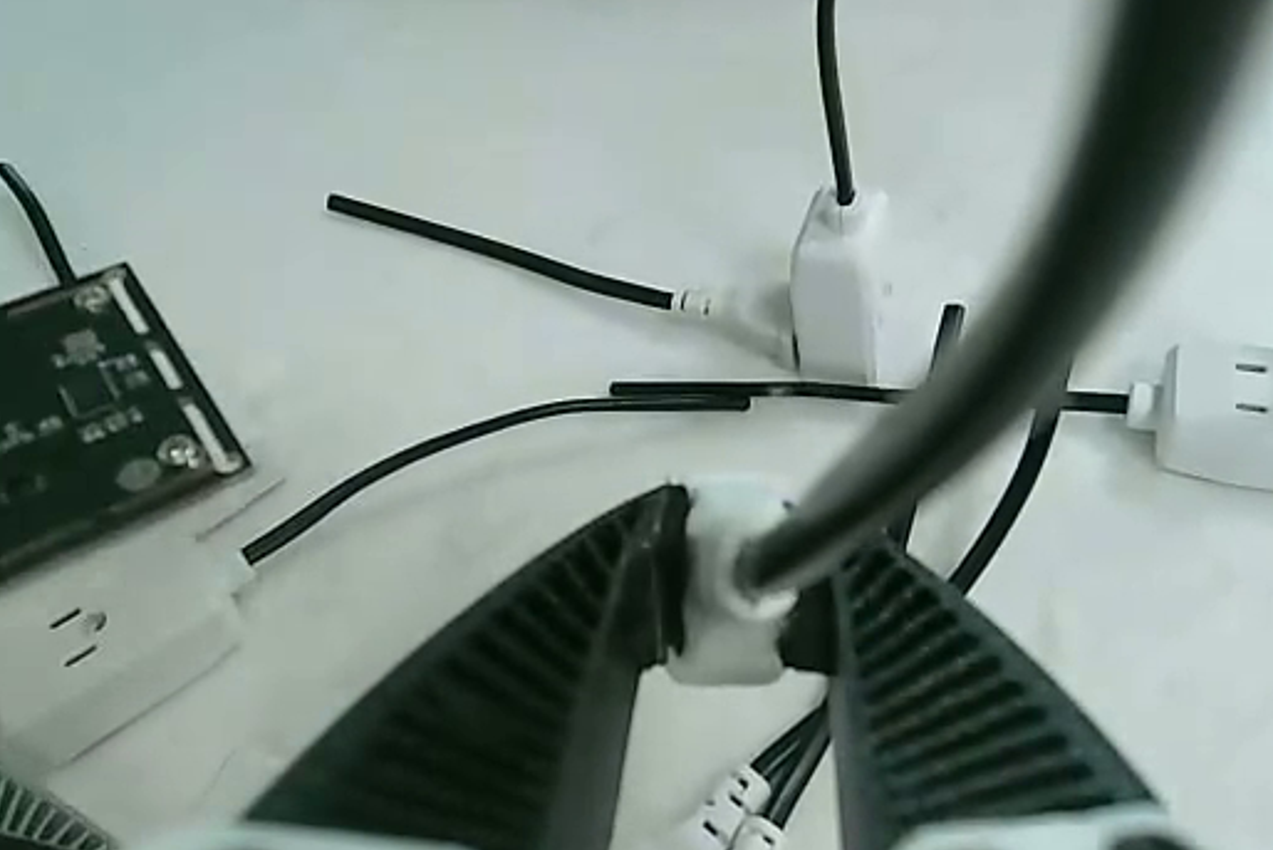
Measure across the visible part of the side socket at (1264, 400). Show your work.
True size ~ 3.2 cm
Edge pixels: (1254, 489), (1271, 351)
Size in the image = sqrt((1271 - 1254)**2 + (489 - 351)**2) = 139 px
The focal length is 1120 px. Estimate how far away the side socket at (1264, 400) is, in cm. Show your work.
Distance = focal length * true size / size in the image = 1120 * 3.2 / 139 = 25.8 cm
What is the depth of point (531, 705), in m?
0.095
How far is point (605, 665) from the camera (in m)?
0.104
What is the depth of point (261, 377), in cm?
32.6
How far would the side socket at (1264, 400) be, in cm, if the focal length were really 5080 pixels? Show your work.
Distance = focal length * true size / size in the image = 5080 * 3.2 / 139 = 116.9 cm
